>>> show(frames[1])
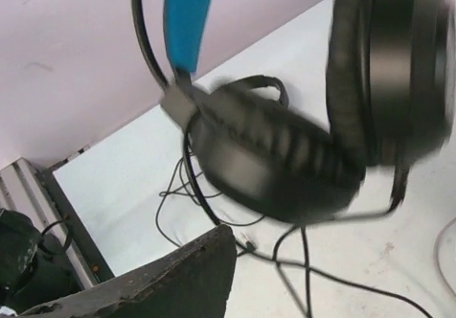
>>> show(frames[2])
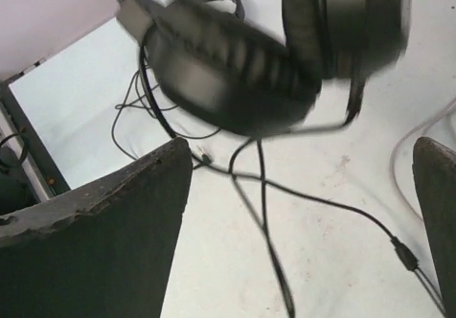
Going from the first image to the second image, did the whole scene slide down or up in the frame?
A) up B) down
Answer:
A) up
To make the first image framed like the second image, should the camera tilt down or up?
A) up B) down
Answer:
B) down
